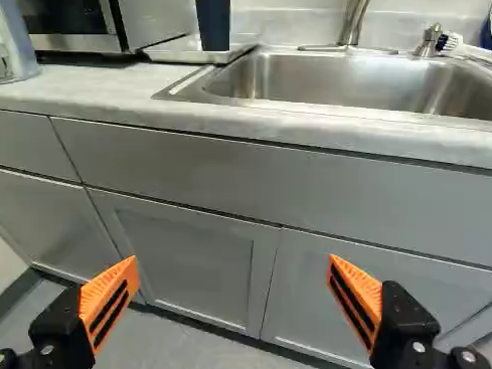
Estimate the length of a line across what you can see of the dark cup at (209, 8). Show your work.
Real span ≈ 7.1 cm
Edges: (196, 8), (229, 8)
Span in the image = 229 - 196 = 33 px
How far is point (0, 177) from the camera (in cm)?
64.1
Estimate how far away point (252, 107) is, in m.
0.358
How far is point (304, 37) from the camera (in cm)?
69.0
